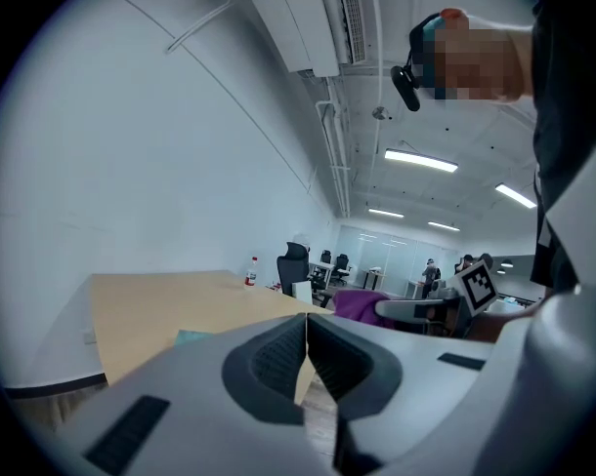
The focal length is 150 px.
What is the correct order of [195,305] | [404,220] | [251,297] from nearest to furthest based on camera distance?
[195,305], [251,297], [404,220]

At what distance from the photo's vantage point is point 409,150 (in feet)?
7.69

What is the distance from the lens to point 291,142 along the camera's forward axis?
181.4 centimetres

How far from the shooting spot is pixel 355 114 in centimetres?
210.7

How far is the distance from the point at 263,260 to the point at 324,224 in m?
2.76

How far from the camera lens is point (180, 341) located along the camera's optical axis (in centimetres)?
29.8

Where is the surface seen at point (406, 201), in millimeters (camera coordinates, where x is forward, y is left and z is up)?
(4237, -3674, 1260)

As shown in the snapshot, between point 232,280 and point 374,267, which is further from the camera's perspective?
point 374,267

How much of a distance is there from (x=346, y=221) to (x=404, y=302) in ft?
17.15

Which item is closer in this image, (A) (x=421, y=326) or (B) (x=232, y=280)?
(A) (x=421, y=326)

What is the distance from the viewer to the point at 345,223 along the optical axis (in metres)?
5.11

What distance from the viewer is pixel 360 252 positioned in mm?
4783

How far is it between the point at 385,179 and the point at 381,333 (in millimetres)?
4794

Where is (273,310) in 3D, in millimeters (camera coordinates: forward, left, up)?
(745, 136, -394)

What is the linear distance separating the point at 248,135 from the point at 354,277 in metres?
4.82

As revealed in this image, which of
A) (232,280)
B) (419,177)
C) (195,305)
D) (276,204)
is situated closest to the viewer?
(195,305)

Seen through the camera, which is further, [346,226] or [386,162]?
[346,226]

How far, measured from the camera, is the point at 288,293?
138.1 centimetres

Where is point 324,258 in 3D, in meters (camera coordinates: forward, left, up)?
(4.674, -0.865, -0.679)

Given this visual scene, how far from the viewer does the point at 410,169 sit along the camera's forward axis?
2872 millimetres

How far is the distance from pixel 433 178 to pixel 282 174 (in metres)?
3.76

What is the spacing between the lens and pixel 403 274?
13.771 ft

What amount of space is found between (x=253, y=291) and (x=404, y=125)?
3284 millimetres
